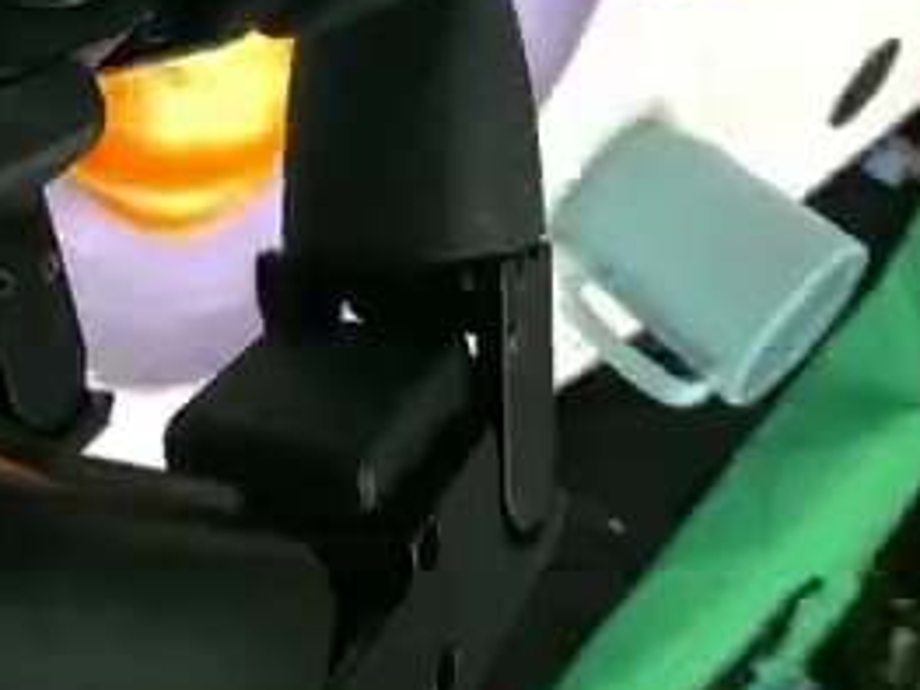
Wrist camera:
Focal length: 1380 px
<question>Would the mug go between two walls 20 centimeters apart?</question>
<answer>yes</answer>
